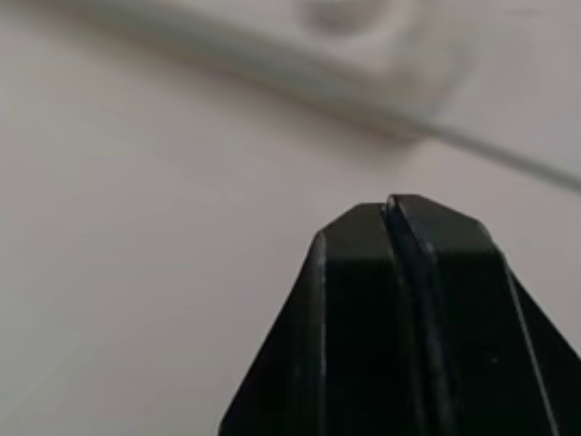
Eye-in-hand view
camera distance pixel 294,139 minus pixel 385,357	8.4 cm
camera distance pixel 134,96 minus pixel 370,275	10.2 cm
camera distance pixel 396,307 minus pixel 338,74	-7.4 cm
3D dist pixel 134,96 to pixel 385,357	12.1 cm
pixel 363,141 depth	14.3 cm
